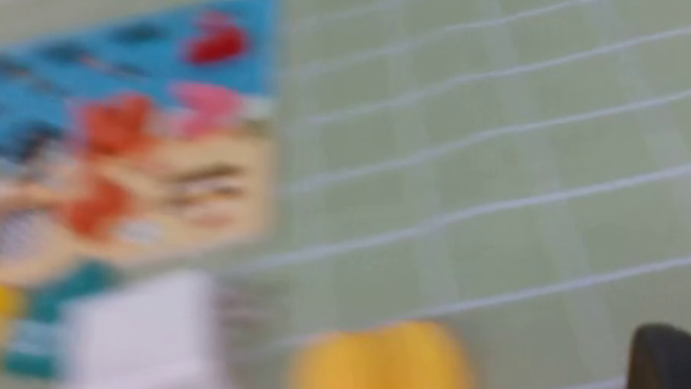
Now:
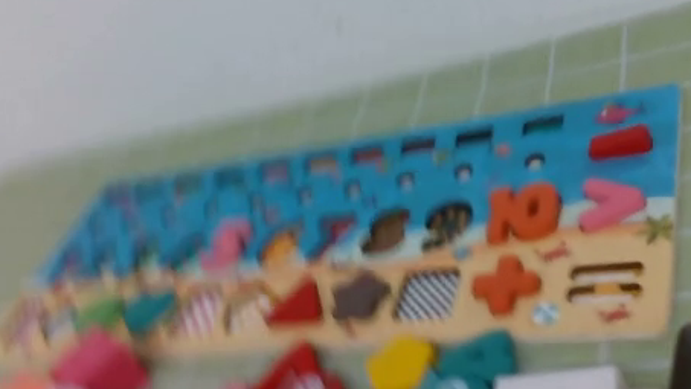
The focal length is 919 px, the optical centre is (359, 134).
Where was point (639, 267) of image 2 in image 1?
[240, 169]
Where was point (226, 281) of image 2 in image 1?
out of view
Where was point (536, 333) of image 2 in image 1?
[137, 255]
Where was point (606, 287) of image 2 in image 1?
[208, 194]
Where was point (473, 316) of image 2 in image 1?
[68, 249]
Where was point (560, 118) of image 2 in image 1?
[154, 26]
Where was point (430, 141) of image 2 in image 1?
[14, 61]
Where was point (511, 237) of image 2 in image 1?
[104, 156]
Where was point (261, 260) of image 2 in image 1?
out of view
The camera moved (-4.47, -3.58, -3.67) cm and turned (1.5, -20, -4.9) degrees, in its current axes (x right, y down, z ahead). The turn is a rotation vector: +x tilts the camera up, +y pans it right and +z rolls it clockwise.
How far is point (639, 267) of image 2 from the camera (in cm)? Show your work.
Same point in image 1: (240, 169)
Lens distortion: small
Without the rotation = (240, 169) rotated by (-1.5, 20, 4.9) degrees = (561, 198)
Shift in x = 561 − 639 = -78 px
Pixels from centre = 561 − 359 = 202 px
Depth = (focal length × move right − pixels from centre × move ahead) / shift = (919 × (-4.47) − 202 × (-3.67)) / (-78) = (-4107.93 − (-741.34)) / (-78) = -3366.59 / (-78) = 43.2 cm
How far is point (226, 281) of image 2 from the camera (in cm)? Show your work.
Same point in image 1: out of view, so can't triangulate
Depth by eye ≈ 56.9 cm
